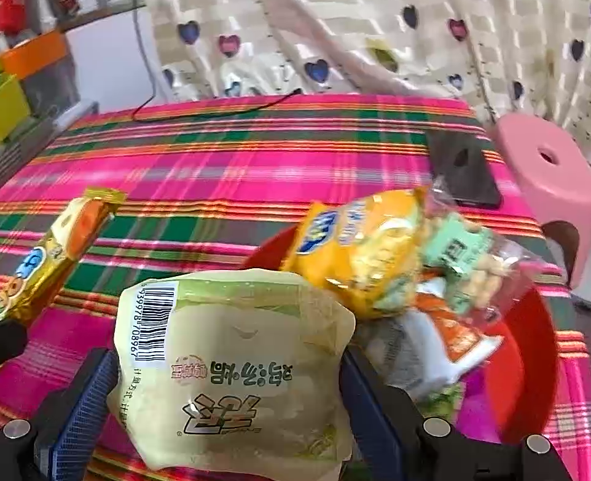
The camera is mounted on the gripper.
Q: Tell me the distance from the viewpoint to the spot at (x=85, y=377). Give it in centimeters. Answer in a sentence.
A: The camera's distance to the spot at (x=85, y=377) comes out to 8.5cm.
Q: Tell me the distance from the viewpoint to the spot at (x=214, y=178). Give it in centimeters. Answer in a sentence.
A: The camera's distance to the spot at (x=214, y=178) comes out to 43.7cm.
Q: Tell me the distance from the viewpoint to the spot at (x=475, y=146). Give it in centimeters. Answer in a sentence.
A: The camera's distance to the spot at (x=475, y=146) comes out to 44.2cm.
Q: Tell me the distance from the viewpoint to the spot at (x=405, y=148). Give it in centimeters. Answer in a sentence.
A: The camera's distance to the spot at (x=405, y=148) comes out to 46.2cm.
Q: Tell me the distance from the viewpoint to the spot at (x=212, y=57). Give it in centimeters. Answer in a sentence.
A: The camera's distance to the spot at (x=212, y=57) comes out to 65.2cm.
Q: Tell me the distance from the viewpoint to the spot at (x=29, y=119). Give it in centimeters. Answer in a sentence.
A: The camera's distance to the spot at (x=29, y=119) comes out to 62.2cm.
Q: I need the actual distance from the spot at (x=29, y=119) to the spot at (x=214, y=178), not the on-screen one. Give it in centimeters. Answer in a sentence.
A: Between the spot at (x=29, y=119) and the spot at (x=214, y=178), the distance is 52.4cm.
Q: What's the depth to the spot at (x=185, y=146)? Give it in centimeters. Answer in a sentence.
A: In camera coordinates, the spot at (x=185, y=146) has a depth of 51.4cm.
